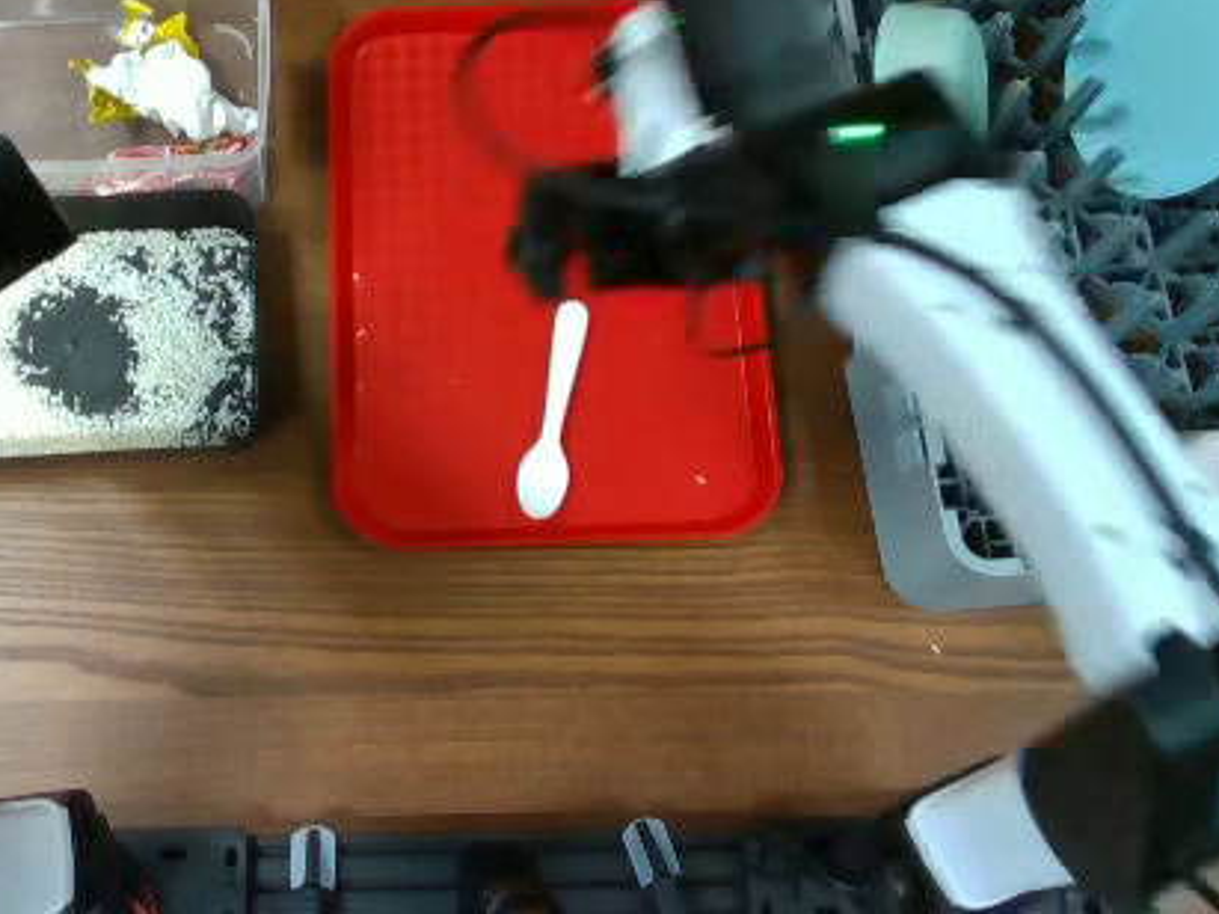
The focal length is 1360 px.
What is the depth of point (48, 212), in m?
0.67
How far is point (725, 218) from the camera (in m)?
0.60
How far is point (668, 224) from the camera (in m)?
0.64
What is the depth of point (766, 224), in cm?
52.8
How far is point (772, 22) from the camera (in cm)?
55.1
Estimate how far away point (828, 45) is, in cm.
55.6
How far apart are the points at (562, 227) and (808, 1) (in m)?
0.17
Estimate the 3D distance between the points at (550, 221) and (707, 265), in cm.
7.9
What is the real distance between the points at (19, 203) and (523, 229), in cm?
25.6
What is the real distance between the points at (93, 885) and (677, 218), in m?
0.45
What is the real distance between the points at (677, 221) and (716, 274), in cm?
5.6
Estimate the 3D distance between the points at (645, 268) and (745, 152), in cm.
8.9
